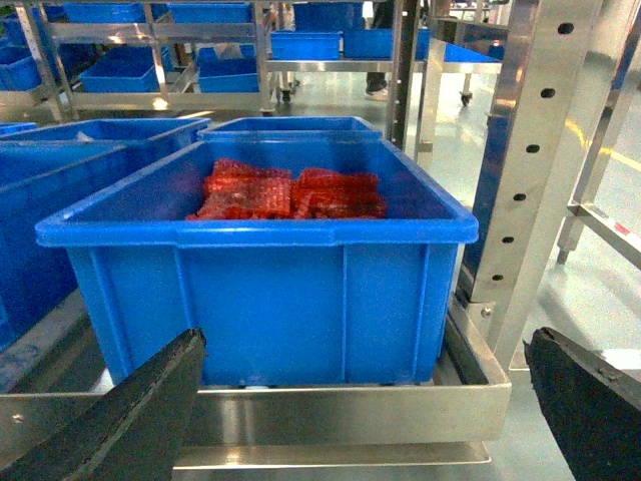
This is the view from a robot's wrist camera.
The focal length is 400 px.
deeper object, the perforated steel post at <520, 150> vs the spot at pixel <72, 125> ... spot at pixel <72, 125>
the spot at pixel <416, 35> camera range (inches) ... 36.3
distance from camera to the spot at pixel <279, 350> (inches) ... 14.4
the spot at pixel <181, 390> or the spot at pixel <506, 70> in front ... spot at pixel <181, 390>
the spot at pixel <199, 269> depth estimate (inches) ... 12.8
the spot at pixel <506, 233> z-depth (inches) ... 16.8
